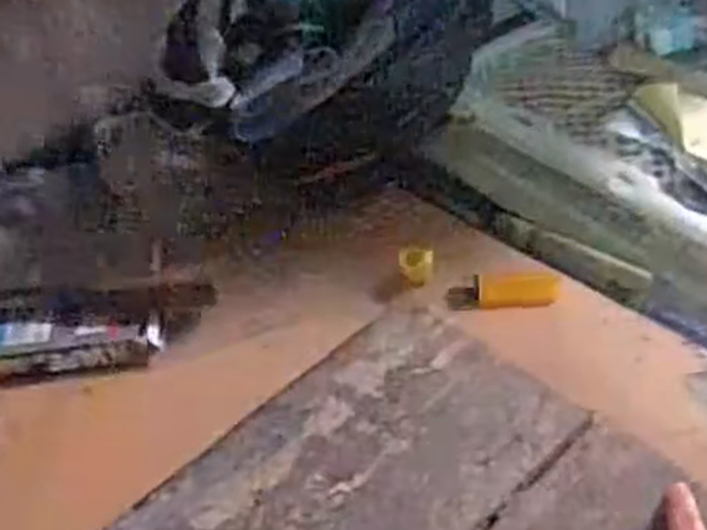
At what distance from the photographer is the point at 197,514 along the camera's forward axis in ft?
2.006

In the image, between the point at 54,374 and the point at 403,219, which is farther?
the point at 403,219

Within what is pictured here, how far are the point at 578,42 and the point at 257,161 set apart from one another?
0.387m

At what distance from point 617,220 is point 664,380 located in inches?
6.85

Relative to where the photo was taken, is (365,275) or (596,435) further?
(365,275)

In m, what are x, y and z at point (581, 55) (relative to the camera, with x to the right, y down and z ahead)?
(0.236, -0.216, 0.993)

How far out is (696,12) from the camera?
99.7cm

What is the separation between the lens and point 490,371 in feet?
2.182

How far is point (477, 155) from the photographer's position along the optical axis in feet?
2.865

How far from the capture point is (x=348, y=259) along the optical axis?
80.7 centimetres

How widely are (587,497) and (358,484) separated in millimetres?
142

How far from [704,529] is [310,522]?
0.232m

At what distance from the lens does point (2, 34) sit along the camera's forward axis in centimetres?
82.6

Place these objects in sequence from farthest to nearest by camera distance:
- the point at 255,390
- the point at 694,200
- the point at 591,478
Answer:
1. the point at 694,200
2. the point at 255,390
3. the point at 591,478

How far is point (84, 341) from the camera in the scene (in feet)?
2.536

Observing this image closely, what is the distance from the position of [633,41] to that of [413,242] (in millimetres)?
362

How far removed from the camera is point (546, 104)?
92.2 cm

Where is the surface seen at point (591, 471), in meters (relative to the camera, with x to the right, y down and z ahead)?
(0.150, 0.130, 0.603)

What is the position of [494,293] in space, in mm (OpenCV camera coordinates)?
(113, 23, 773)

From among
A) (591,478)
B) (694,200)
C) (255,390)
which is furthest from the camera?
(694,200)

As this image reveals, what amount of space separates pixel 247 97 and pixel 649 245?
0.359 meters

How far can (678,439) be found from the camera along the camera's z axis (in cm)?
67.8

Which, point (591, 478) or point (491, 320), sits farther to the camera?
point (491, 320)
